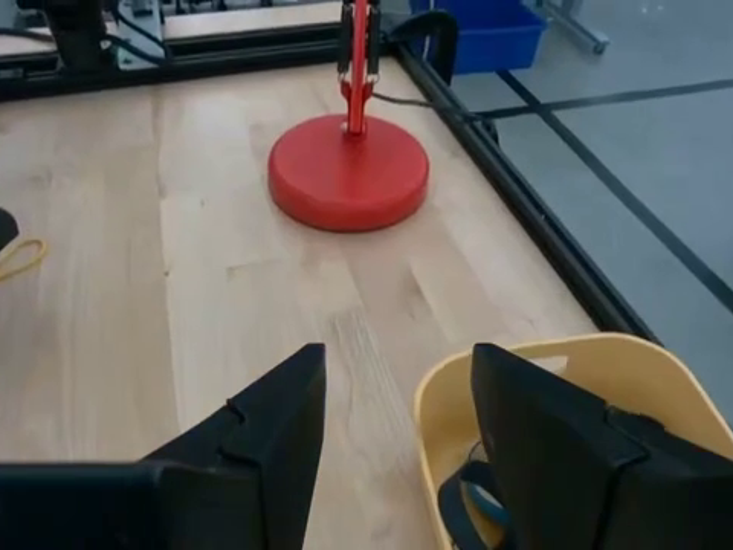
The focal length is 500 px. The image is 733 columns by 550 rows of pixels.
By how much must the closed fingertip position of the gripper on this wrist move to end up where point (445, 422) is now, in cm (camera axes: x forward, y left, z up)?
(16.6, -3.7, -6.3)

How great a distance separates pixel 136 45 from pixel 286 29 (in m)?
0.182

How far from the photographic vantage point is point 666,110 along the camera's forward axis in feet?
7.239

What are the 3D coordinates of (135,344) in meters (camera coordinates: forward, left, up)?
(0.335, 0.161, -0.048)

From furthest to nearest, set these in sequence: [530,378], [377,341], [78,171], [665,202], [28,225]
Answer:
[665,202]
[78,171]
[28,225]
[377,341]
[530,378]

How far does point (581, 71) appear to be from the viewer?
7.907 feet

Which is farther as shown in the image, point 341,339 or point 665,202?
point 665,202

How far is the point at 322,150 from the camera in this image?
0.445 m

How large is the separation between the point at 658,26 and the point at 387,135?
10.064 ft

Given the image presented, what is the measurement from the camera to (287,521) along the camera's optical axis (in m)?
0.073

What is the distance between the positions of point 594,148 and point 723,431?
1.989 metres

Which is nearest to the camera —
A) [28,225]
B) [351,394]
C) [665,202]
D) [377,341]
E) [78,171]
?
[351,394]

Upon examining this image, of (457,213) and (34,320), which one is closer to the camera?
(34,320)

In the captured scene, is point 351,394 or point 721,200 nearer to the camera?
point 351,394

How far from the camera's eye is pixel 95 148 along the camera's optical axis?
0.477 metres

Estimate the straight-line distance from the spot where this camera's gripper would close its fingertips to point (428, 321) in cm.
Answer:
25.7

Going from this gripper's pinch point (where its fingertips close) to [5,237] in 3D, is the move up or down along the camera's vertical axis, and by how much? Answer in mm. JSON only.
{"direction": "up", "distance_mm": 43}

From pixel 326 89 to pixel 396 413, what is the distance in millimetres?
401

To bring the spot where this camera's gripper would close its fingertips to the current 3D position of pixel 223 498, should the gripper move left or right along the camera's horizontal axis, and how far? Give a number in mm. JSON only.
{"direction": "left", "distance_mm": 20}

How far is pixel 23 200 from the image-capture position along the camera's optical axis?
423 millimetres

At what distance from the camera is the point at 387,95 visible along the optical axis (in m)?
0.566

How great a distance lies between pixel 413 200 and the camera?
42.6 cm

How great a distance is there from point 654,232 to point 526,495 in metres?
1.861

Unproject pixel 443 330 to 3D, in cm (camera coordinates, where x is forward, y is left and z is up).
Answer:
(35.9, -5.5, -4.0)

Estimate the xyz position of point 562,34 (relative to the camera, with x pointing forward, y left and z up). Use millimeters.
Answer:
(2682, -1050, 1291)

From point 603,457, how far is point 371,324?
0.298 m

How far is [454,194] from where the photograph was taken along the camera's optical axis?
0.458 meters
